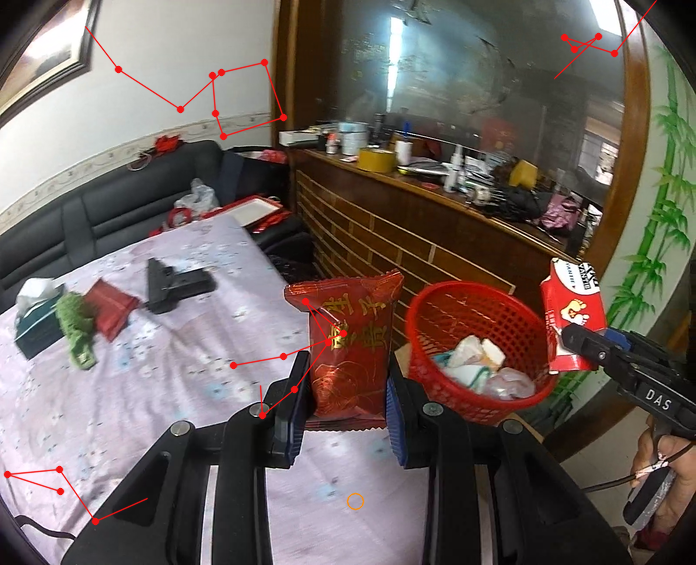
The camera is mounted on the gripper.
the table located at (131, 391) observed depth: 8.7 inches
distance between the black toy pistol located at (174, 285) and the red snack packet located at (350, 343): 14.2 inches
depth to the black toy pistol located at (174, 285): 13.5 inches
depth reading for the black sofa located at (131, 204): 37.3 inches
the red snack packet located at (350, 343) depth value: 3.7 inches
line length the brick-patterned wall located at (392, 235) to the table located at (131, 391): 25.2 inches
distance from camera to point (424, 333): 14.7 inches
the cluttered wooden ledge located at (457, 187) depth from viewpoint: 20.7 inches
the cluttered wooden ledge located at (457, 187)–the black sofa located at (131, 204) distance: 54.6 inches
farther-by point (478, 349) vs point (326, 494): 7.0 inches
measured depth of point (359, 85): 31.1 inches
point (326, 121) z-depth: 40.5 inches
